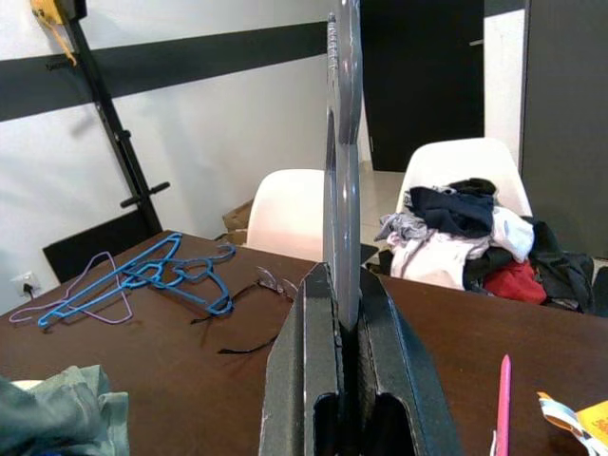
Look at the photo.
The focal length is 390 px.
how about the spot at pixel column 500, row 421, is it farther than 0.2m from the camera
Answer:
yes
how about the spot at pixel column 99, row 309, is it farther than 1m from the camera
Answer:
no
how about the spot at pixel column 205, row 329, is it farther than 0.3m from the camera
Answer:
yes
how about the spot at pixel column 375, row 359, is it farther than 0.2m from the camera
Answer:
no
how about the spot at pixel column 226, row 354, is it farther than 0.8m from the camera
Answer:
no
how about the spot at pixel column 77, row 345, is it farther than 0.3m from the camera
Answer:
yes
